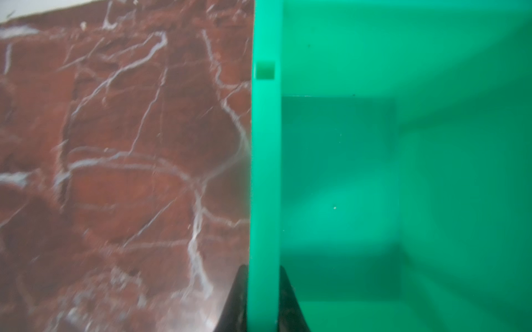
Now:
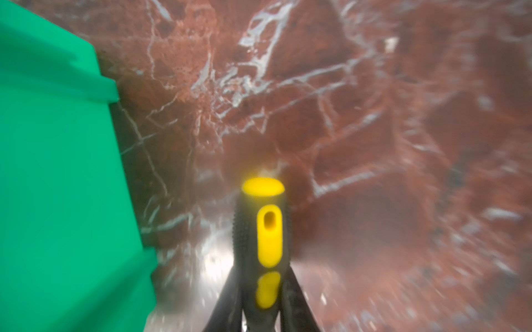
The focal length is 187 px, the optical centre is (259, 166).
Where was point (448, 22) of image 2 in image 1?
[150, 316]
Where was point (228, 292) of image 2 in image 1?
moved
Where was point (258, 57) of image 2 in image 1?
out of view
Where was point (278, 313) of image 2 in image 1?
on the gripper
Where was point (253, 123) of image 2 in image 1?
out of view
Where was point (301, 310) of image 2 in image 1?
on the gripper
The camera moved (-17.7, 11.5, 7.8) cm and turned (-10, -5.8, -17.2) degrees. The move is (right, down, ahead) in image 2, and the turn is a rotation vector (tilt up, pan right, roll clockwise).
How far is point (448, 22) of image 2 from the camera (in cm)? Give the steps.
In image 1: (150, 316)
Lens distortion: small, but non-square pixels can throw off triangulation
Estimated depth: about 8.6 cm
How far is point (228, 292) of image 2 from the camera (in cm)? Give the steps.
In image 1: it moved, so can't triangulate
Estimated depth: about 7.1 cm
